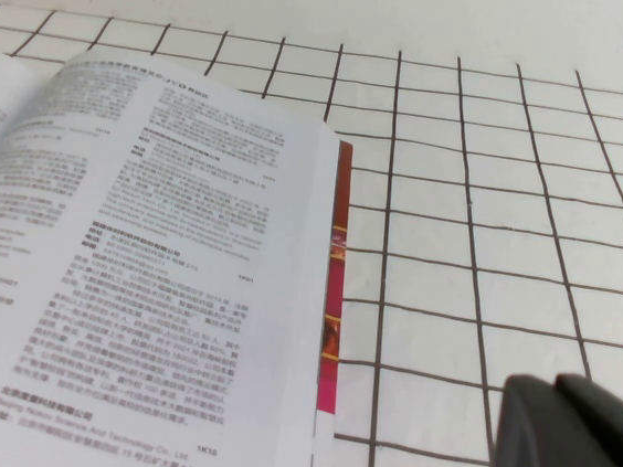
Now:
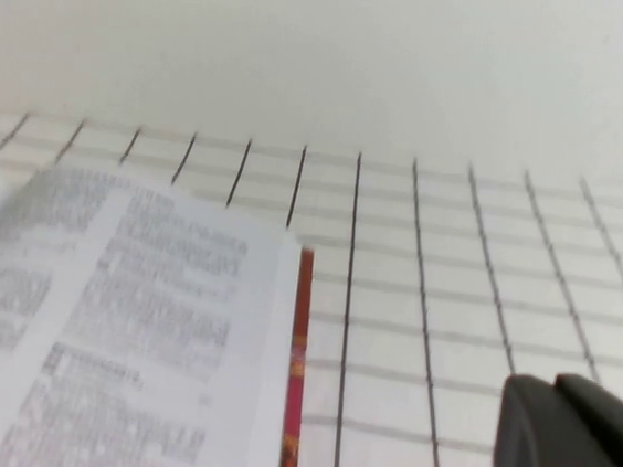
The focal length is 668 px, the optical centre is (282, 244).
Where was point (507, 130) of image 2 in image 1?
[559, 22]
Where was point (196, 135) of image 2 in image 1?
[228, 31]
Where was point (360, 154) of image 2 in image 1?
[400, 51]
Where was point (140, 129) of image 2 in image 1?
[170, 24]
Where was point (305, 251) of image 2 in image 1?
[343, 143]
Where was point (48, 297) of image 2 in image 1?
[84, 177]
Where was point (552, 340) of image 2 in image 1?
[603, 233]
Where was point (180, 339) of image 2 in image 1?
[219, 224]
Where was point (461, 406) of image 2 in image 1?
[507, 295]
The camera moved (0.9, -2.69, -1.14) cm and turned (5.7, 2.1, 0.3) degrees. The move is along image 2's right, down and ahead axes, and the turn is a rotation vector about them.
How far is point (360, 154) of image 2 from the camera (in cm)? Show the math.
Match in image 1: (400, 51)
Lens distortion: small
Corrected for the turn = (400, 51) rotated by (-5.7, -2.1, -0.3) degrees = (372, 122)
Parallax in y = 122 − 154 = -32 px
Pixels from centre = 122 − 244 = -122 px
Depth = (focal length × move down − pixels from centre × move ahead) / parallax = (668 × (-2.69) − (-122) × (-1.14)) / (-32) = (-1796.92 − 139.08) / (-32) = -1936 / (-32) = 60.5 cm
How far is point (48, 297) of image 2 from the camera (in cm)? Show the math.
Match in image 1: (84, 177)
Lens distortion: small
Corrected for the turn = (84, 177) rotated by (-5.7, -2.1, -0.3) degrees = (58, 244)
Parallax in y = 244 − 297 = -53 px
Pixels from centre = 244 − 244 = 0 px
Depth = (focal length × move down − pixels from centre × move ahead) / parallax = (668 × (-2.69) − 0 × (-1.14)) / (-53) = (-1796.92 − 0) / (-53) = -1796.92 / (-53) = 33.9 cm
